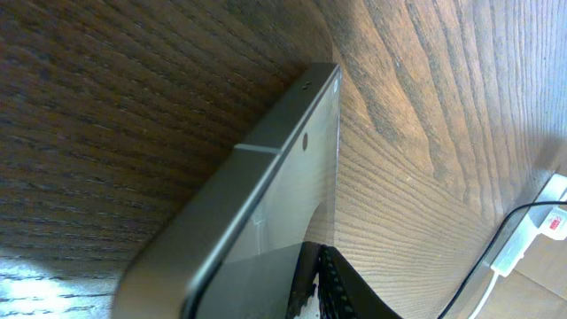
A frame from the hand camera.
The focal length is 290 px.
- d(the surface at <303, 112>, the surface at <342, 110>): 1.2 inches
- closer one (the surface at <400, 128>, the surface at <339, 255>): The surface at <339, 255>
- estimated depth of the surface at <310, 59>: 3.3 inches
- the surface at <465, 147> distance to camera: 7.6 inches
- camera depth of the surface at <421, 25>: 4.2 inches
